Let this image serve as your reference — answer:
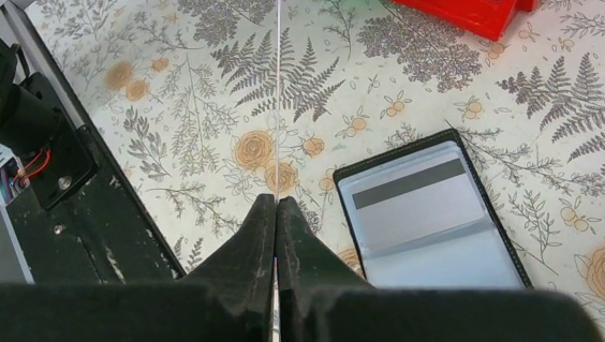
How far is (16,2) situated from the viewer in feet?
2.228

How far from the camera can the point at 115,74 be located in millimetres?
529

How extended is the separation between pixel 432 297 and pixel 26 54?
2.314 ft

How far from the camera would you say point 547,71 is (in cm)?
37.5

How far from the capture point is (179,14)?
1.760 feet

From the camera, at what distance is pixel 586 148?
1.127 feet

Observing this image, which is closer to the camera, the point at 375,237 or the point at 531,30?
the point at 375,237

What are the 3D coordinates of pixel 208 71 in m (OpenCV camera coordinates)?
(-0.101, -0.107, 0.486)

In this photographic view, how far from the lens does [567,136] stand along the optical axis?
350mm

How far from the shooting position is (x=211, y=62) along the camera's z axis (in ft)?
1.607

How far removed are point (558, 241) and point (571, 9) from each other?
0.661 ft

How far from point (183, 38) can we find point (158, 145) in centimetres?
13.7

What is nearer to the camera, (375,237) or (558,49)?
(375,237)

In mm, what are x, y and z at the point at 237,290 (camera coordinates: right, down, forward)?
(-10, 19, 75)

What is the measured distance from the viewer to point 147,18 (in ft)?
1.814

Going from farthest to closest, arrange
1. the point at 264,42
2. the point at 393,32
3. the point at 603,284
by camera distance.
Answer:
1. the point at 264,42
2. the point at 393,32
3. the point at 603,284

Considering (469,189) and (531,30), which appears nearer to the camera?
(469,189)

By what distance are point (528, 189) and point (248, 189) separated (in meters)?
0.224

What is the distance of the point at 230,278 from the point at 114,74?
1.684ft

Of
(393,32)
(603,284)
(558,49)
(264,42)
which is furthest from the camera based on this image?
(264,42)

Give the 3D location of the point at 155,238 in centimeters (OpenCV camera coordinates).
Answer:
(-13.6, 6.2, 42.5)

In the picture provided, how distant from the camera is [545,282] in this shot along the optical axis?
0.318 metres

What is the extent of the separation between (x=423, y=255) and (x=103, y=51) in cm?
44.7
